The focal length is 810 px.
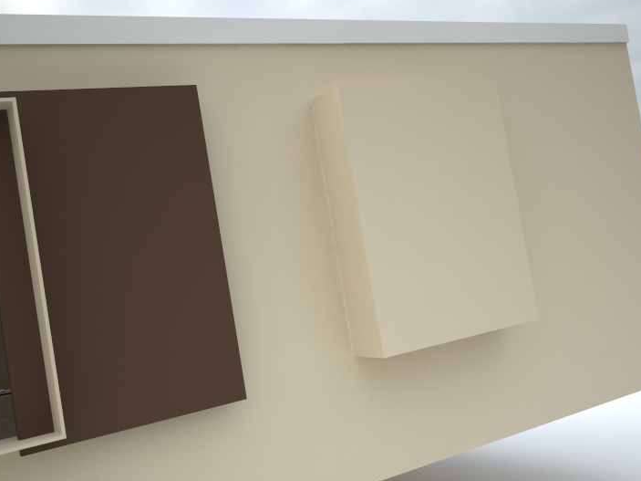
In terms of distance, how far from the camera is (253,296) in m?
3.93

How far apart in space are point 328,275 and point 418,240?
19.4 inches

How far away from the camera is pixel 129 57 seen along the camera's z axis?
374cm

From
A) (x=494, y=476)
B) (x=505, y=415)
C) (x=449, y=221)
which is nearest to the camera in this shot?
(x=449, y=221)

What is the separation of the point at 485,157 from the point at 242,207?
139cm

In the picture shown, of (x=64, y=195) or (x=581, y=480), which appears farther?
(x=581, y=480)

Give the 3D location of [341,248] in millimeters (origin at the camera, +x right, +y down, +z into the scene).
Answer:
(107, 41, 4139)

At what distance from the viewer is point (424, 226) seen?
13.6 feet

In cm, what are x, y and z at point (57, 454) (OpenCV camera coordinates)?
(-110, 89, 340)

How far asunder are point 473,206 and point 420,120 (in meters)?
0.55

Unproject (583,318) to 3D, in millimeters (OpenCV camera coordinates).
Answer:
(1629, 485, 5037)

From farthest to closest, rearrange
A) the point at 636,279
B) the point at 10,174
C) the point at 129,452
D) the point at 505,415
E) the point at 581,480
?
the point at 581,480, the point at 636,279, the point at 505,415, the point at 129,452, the point at 10,174

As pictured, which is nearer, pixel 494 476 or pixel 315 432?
pixel 315 432

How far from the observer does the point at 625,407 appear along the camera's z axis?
786 centimetres

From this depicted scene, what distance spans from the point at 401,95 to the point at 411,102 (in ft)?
0.23

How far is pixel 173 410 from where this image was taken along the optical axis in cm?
354

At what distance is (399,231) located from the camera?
4.06 meters

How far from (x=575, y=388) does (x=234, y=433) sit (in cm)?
226

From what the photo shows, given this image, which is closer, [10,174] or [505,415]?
[10,174]

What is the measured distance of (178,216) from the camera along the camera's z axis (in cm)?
364

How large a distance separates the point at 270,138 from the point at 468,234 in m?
1.16

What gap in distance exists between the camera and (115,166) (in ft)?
11.5

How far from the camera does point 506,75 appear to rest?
4.93 meters
